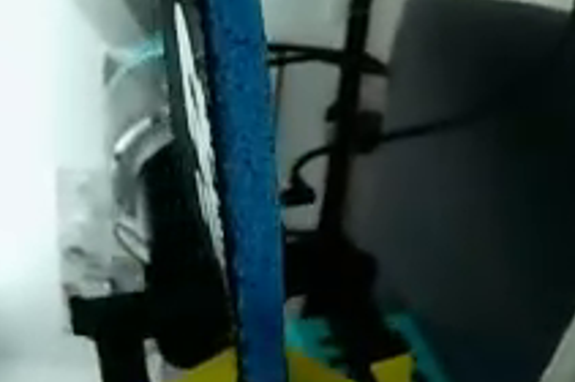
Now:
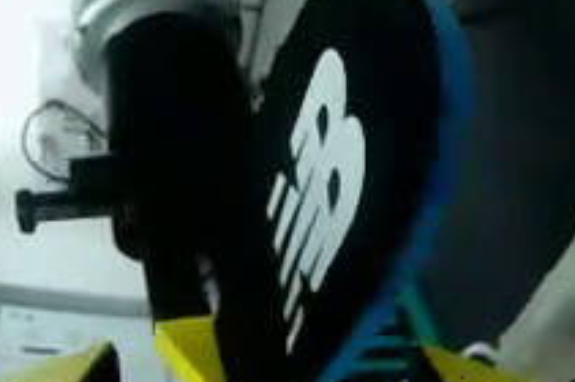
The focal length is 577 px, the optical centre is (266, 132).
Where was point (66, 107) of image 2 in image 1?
[86, 255]
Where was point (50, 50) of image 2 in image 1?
[65, 200]
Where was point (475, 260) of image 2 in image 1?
[501, 347]
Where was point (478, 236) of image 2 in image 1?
[501, 323]
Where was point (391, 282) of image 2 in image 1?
moved
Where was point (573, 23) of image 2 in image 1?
[563, 106]
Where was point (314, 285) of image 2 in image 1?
moved
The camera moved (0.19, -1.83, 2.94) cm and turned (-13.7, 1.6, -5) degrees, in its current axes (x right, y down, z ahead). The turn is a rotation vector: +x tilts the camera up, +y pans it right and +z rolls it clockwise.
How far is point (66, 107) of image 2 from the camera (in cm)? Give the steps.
In image 1: (86, 255)
Lens distortion: too large to triangulate
Depth by eye ≈ 334.1 cm
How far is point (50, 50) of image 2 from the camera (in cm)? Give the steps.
In image 1: (65, 200)
Lens distortion: too large to triangulate
Depth by eye ≈ 314.5 cm
